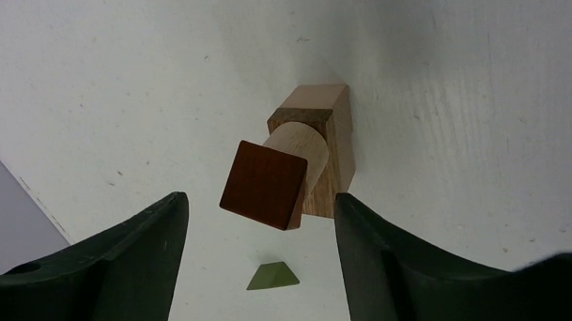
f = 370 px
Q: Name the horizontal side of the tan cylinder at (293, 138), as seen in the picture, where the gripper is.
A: left
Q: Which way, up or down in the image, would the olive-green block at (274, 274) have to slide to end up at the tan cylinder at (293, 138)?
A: up
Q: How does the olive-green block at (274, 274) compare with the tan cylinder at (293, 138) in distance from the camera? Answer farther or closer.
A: farther
